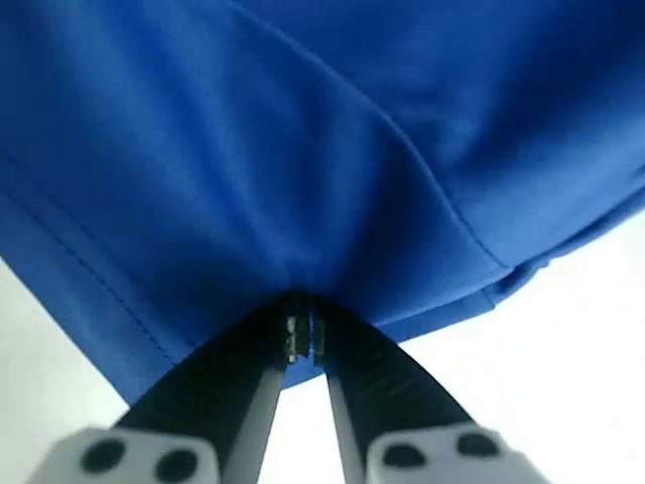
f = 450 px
<question>If I'm looking through this camera, how far away is the surface at (581,275), in metres? Number only.</question>
<answer>0.12</answer>
<question>Going by depth from the camera, is the surface at (268,376) the nearer one relative to the surface at (38,382)? True or false?</question>
<answer>true</answer>
<question>Which is more close to camera, the surface at (312,87) or the surface at (593,396)?</question>
<answer>surface at (312,87)</answer>
<question>The surface at (544,287) to the surface at (593,396), how far, in metres? Number only.</question>
<answer>0.04</answer>
<question>Would you say the surface at (151,330) lies more than 0.06m from where the camera is? True or false?</question>
<answer>true</answer>
